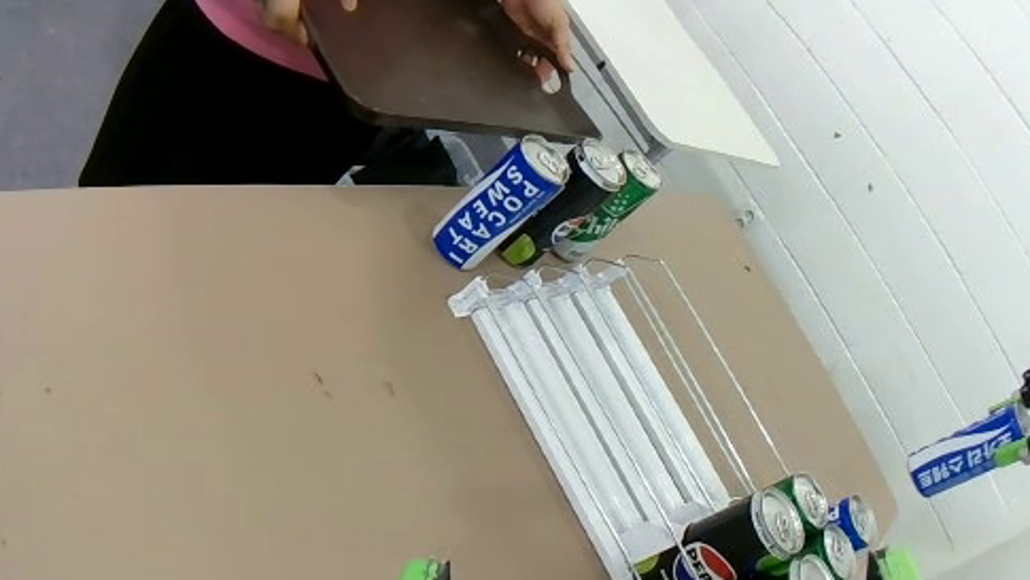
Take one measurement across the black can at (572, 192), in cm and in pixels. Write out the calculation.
Actual size ≈ 14.3 cm
Edges: (504, 260), (613, 152)
Size in pixels = √((613 - 504)² + (260 - 152)²) = 153 px
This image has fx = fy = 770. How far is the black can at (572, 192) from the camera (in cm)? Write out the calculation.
Distance = focal length · actual size / size in pixels = 770 · 14.3 / 153 = 72.0 cm
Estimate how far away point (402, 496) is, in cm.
51.3
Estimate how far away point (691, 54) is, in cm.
159.0
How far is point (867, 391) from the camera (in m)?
1.998
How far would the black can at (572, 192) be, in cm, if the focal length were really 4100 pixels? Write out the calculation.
Distance = focal length · actual size / size in pixels = 4100 · 14.3 / 153 = 383.2 cm
